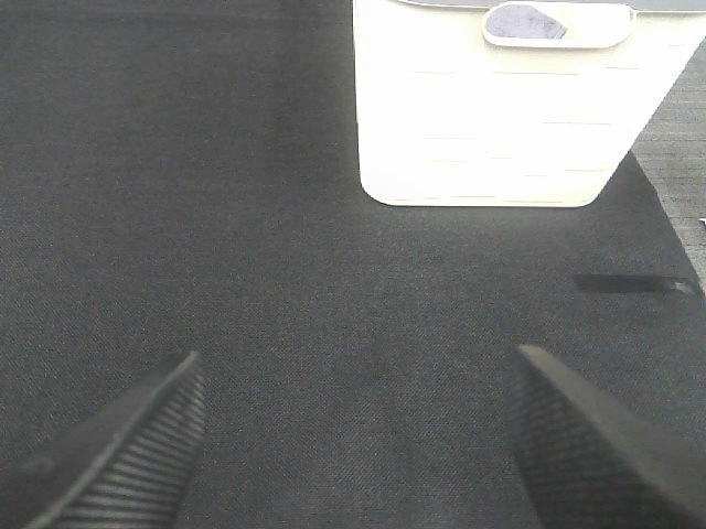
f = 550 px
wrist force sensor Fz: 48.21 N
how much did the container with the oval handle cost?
Can't tell from a photo

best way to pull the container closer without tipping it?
Grip the handle, pull slowly and level

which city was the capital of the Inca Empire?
Cusco

i need the depth for the plain white basket at (496, 122)
I'd estimate 399 millimetres.

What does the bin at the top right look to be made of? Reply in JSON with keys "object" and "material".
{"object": "bin", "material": "plastic"}

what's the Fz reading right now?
48.21 N

